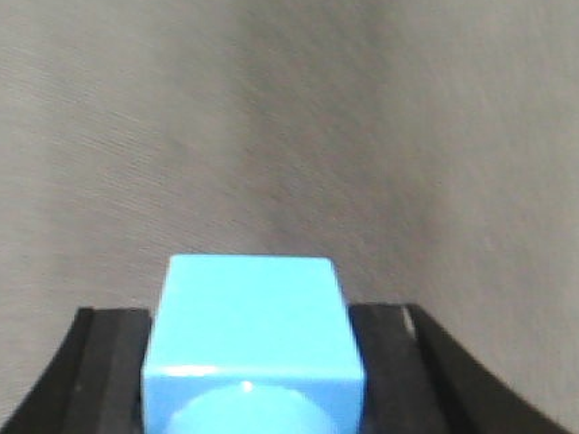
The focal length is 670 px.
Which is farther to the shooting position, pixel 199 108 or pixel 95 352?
pixel 199 108

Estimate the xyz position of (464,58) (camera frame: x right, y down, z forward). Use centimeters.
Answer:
(5.9, -5.3, 22.7)

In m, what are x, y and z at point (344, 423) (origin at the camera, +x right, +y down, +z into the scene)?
(0.007, 0.027, 0.092)

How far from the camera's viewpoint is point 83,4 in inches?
8.97

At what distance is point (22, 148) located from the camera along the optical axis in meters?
0.23

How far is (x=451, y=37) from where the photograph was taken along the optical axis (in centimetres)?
22.7

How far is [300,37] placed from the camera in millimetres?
227

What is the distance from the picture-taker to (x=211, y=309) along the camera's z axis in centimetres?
10.1

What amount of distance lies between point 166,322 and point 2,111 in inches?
6.53

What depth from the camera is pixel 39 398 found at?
0.09 m

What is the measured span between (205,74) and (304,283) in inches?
5.34

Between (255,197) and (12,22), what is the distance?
10.6 centimetres

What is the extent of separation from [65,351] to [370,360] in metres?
0.04

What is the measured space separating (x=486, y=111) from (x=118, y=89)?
12.6 cm

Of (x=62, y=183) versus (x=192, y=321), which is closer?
(x=192, y=321)

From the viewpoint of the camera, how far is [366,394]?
0.09m

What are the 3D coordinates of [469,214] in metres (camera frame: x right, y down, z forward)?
(0.059, -0.001, 0.228)

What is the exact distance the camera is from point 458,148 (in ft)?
0.75

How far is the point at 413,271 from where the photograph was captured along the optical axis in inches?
9.00

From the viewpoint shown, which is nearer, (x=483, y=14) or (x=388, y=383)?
(x=388, y=383)

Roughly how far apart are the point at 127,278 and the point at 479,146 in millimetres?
128
